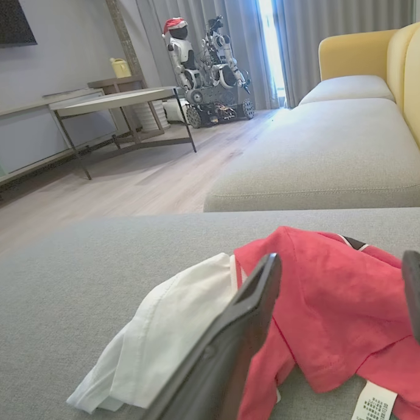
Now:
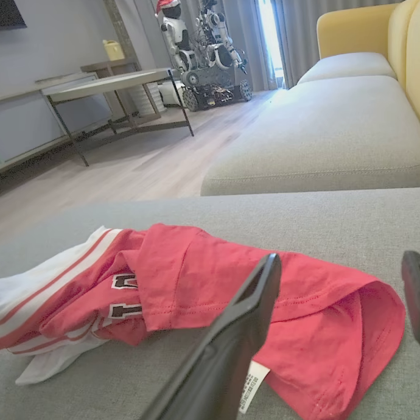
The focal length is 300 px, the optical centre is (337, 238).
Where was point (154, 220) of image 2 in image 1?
[160, 234]
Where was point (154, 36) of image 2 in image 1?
[161, 56]
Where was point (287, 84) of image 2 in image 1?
[288, 104]
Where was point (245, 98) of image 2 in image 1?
[247, 116]
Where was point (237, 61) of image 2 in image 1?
[240, 81]
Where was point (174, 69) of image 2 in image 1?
[179, 87]
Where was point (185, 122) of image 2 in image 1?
[188, 139]
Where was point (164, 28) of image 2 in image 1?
[170, 48]
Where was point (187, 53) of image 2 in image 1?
[192, 72]
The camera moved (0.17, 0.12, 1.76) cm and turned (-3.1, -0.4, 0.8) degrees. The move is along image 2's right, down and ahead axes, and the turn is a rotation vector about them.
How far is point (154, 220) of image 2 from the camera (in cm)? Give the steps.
Same point in image 1: (160, 234)
Lens distortion: small
With the camera's turn undone = (160, 234) rotated by (3.1, 0.4, -0.8) degrees = (162, 220)
Shift in x = 162 - 154 = 8 px, too small to triangulate
Depth by eye ≈ 45.7 cm
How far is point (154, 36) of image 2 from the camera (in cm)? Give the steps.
Same point in image 1: (161, 56)
Lens distortion: too large to triangulate
Depth by eye ≈ 327.7 cm
